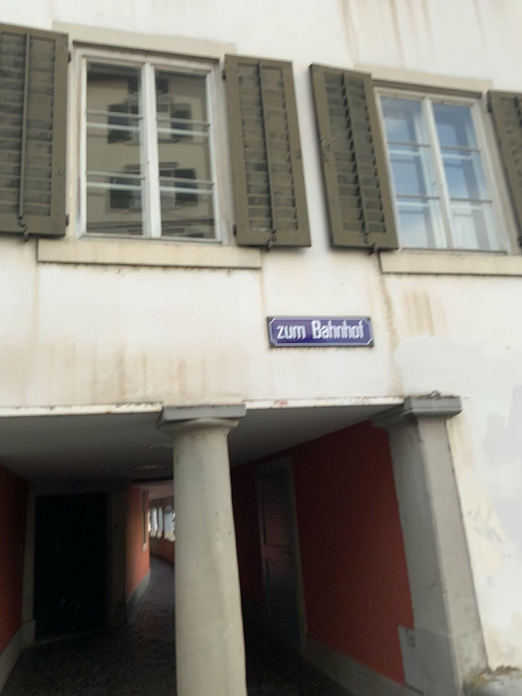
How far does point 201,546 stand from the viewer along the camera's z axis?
3330mm

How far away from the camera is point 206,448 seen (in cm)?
348

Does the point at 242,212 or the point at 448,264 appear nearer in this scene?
the point at 242,212

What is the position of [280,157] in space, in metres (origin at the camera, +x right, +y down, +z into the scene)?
(0.13, -1.34, 4.14)

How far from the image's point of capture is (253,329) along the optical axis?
3.78 m

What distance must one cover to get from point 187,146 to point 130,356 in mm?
1607

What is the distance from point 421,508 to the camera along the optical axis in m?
3.91

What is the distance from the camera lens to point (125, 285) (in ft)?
12.0

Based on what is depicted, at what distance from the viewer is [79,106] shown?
3934mm

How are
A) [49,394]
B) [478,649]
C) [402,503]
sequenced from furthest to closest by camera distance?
[402,503] → [478,649] → [49,394]

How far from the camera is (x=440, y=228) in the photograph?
4.55 metres

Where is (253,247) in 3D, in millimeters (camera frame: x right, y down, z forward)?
(-62, -664, 3910)

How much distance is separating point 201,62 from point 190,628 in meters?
3.81

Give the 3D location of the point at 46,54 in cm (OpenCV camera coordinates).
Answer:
(-145, -195, 389)

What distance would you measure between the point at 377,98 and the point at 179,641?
412cm

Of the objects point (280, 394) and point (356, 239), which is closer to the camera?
point (280, 394)

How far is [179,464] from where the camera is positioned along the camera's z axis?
3535 millimetres

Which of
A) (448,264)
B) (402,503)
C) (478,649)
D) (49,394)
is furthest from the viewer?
(448,264)

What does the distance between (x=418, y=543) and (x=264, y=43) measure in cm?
385

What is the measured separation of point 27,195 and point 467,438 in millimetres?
3288

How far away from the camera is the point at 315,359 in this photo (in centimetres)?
383

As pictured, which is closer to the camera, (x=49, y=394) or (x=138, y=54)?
(x=49, y=394)

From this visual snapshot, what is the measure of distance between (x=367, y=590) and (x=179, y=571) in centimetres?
203
